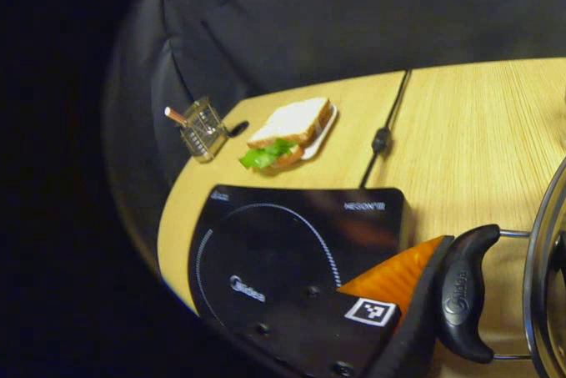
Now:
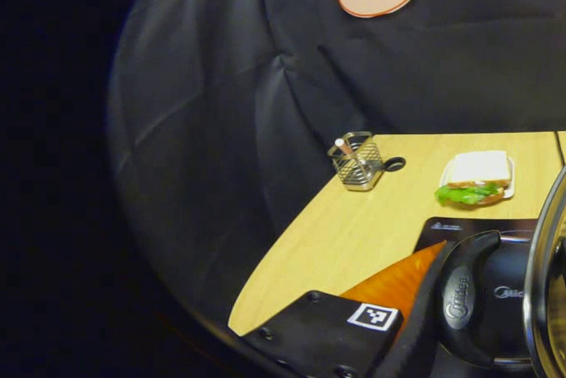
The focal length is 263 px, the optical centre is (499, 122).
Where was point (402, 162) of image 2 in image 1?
[246, 126]
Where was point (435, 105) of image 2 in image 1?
[288, 62]
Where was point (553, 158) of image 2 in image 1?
[387, 105]
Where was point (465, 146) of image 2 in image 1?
[308, 105]
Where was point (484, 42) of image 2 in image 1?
out of view
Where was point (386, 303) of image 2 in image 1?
on the gripper
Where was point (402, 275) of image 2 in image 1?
on the gripper
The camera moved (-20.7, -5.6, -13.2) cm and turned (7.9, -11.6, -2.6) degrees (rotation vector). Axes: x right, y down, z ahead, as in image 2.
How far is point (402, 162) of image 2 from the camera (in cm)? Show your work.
In image 1: (246, 126)
Lens distortion: too large to triangulate
Depth by eye ≈ 57.4 cm
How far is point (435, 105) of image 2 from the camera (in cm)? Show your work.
In image 1: (288, 62)
Lens distortion: too large to triangulate
Depth by eye ≈ 68.4 cm
